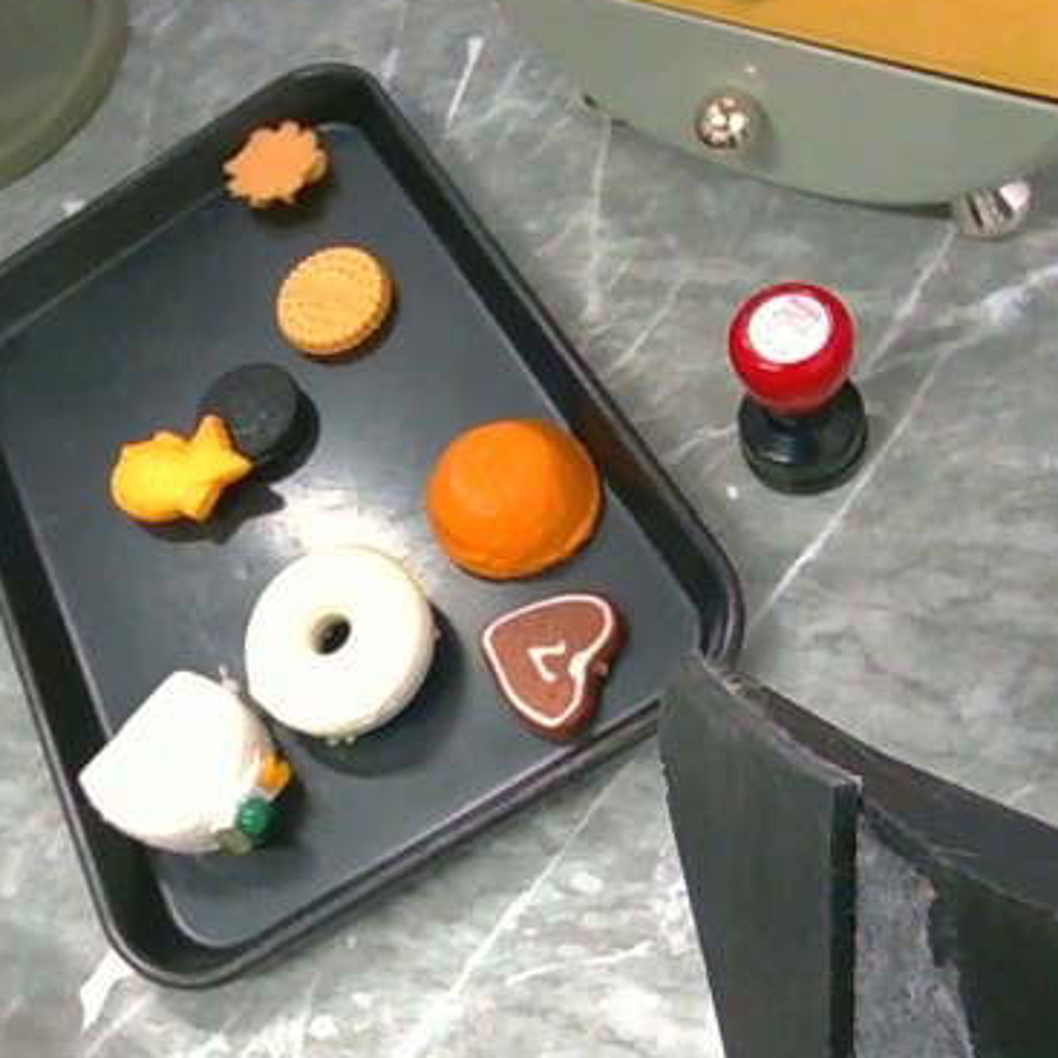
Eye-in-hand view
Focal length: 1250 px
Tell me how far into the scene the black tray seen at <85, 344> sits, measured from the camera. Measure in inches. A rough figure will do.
22

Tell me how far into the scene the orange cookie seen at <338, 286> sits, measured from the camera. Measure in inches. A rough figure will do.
20

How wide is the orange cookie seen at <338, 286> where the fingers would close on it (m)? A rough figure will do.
0.05

